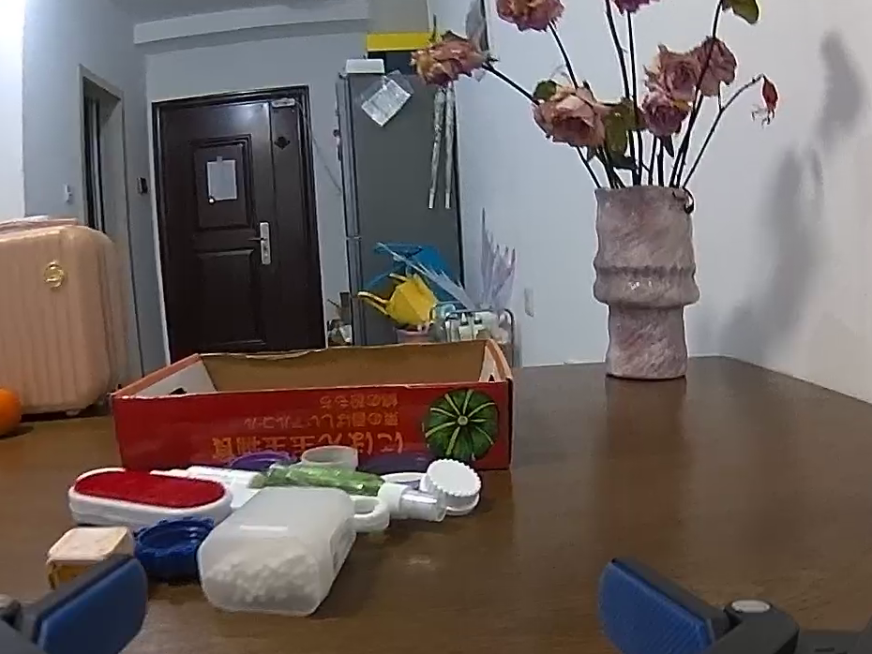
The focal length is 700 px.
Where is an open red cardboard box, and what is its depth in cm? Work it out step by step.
Pixel: (313, 420)
Edges: (112, 404), (512, 405)
Apparent span = sqrt((512 - 112)^2 + (405 - 404)^2) = 400 px
Actual span ≈ 31.7 cm
Depth = focal length * actual span / apparent span = 700 * 31.7 / 400 = 55.5 cm
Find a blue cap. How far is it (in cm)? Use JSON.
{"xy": [172, 546], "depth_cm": 37.4}
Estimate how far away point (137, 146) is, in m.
4.451
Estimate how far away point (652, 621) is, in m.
0.105
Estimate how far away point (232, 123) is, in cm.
478.4
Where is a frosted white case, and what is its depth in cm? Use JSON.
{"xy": [280, 551], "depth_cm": 32.7}
